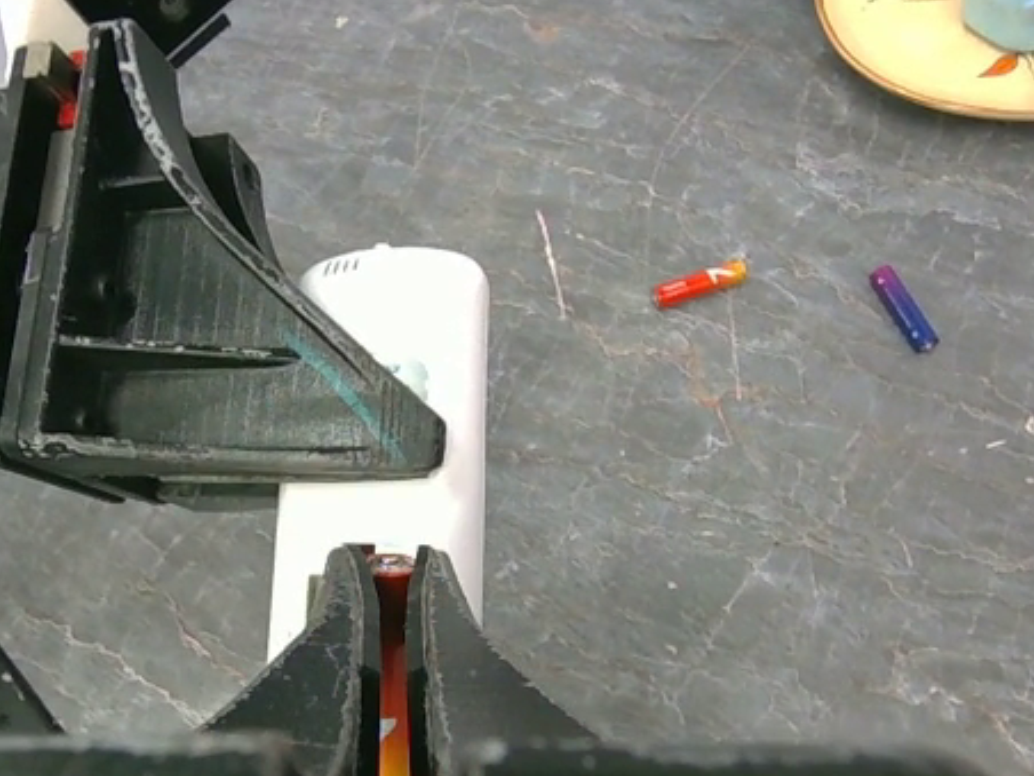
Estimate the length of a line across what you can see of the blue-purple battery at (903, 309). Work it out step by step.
Actual size ≈ 4.4 cm
Endpoints: (876, 268), (929, 348)
Apparent size = sqrt((929 - 876)^2 + (348 - 268)^2) = 96 px
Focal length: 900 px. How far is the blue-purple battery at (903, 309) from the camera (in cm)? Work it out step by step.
Depth = focal length * actual size / apparent size = 900 * 4.4 / 96 = 41.3 cm
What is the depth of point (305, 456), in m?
0.177
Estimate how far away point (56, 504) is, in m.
0.429
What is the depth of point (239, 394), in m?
0.185
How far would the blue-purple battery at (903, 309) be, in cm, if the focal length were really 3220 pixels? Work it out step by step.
Depth = focal length * actual size / apparent size = 3220 * 4.4 / 96 = 147.6 cm
